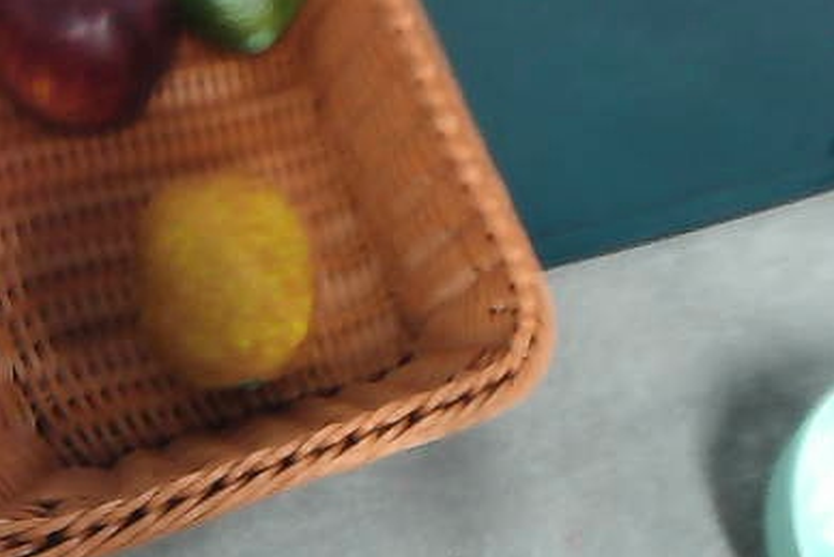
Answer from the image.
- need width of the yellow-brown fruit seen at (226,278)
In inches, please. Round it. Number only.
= 2
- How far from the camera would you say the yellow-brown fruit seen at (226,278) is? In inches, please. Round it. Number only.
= 12
